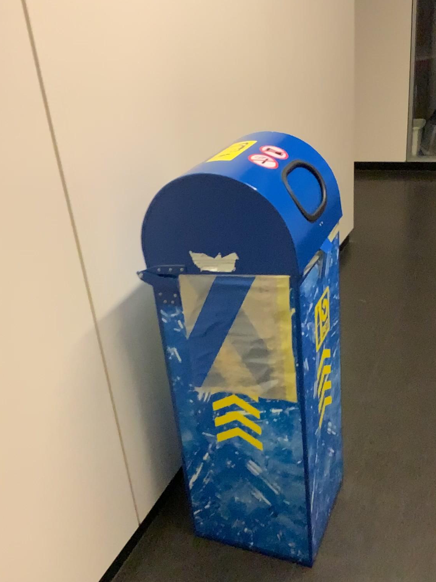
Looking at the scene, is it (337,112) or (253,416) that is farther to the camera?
(337,112)

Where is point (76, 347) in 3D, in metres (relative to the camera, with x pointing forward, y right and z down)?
(1.46, -0.33, 0.13)

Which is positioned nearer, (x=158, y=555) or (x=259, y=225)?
(x=259, y=225)

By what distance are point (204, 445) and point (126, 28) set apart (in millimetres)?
1060

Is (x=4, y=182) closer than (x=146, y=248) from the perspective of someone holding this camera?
Yes

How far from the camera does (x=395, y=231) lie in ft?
12.6

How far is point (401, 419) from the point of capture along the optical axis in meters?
2.20

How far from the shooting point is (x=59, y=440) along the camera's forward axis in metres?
1.42

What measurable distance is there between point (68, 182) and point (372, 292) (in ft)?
6.80

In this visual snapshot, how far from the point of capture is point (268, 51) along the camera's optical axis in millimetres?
2313

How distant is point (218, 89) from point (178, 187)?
78 centimetres

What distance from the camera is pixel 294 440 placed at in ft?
5.12

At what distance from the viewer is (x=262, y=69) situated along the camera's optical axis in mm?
2280

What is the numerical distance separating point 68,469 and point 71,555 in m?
0.23

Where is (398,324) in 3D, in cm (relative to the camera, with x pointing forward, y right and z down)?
(280, 82, 15)

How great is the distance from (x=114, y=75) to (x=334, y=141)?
1.98 m

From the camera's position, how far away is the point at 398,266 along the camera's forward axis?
3.36m

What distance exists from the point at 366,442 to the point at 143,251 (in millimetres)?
1136

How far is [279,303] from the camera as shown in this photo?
135 cm

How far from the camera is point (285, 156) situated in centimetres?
142

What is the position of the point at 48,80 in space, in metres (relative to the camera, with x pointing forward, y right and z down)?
(1.27, -0.34, -0.42)

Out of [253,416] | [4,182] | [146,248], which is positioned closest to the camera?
[4,182]

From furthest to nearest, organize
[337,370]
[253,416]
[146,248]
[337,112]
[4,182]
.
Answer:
[337,112]
[337,370]
[253,416]
[146,248]
[4,182]
